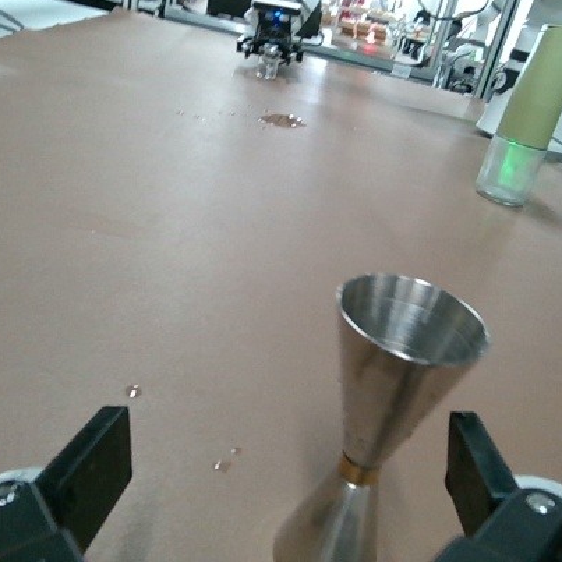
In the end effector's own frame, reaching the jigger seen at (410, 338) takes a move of 4 cm to the right, 3 cm up and 2 cm forward.
